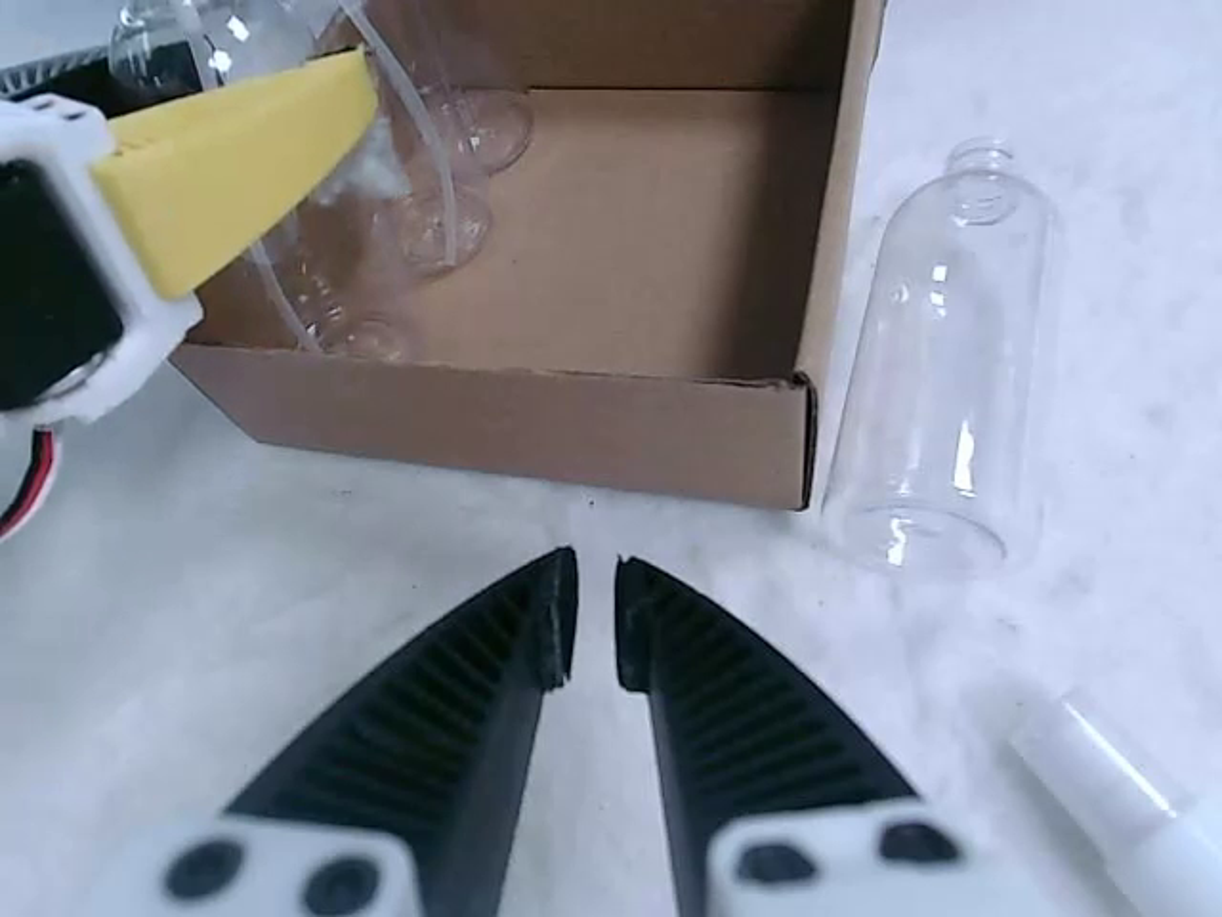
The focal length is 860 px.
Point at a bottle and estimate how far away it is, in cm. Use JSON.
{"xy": [930, 488], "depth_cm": 21.0}
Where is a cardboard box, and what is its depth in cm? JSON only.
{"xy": [634, 335], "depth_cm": 24.8}
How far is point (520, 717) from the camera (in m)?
0.114
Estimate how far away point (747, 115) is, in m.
0.288
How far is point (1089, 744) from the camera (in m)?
0.175
